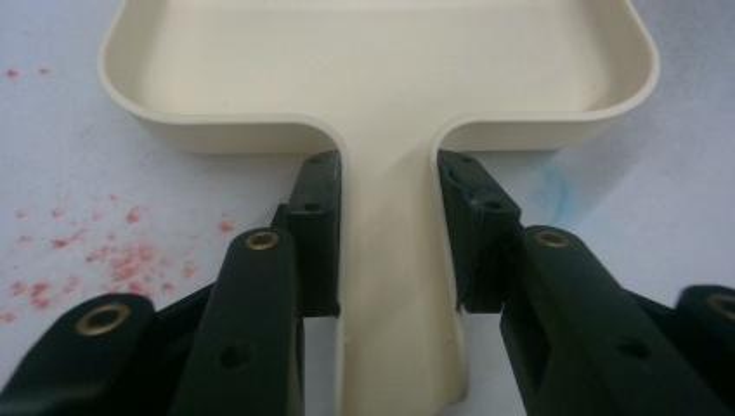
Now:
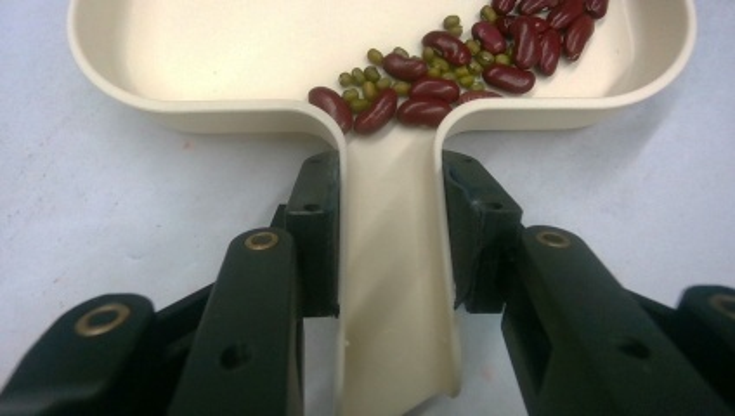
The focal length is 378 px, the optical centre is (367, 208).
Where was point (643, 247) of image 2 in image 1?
[697, 209]
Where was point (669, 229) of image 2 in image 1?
[720, 198]
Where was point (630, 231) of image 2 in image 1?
[685, 195]
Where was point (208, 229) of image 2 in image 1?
hidden
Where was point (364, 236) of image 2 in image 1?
moved
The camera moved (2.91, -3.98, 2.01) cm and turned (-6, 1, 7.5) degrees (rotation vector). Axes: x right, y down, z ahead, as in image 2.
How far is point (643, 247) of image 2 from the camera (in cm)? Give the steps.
Same point in image 1: (697, 209)
Lens distortion: small
Corrected for the turn = (697, 209) rotated by (6, -1, -7.5) degrees = (684, 127)
Shift in y = 127 − 247 = -120 px
Pixels from centre = 127 − 208 = -81 px
Depth = (focal length × move down − pixels from centre × move ahead) / shift = (378 × (-3.98) − (-81) × 2.01) / (-120) = (-1504.44 − (-162.81)) / (-120) = -1341.63 / (-120) = 11.2 cm
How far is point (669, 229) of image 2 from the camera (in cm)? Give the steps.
Same point in image 1: (720, 198)
Lens distortion: small
Corrected for the turn = (720, 198) rotated by (6, -1, -7.5) degrees = (706, 113)
Shift in y = 113 − 229 = -116 px
Pixels from centre = 113 − 208 = -95 px
Depth = (focal length × move down − pixels from centre × move ahead) / shift = (378 × (-3.98) − (-95) × 2.01) / (-116) = (-1504.44 − (-190.95)) / (-116) = -1313.49 / (-116) = 11.3 cm
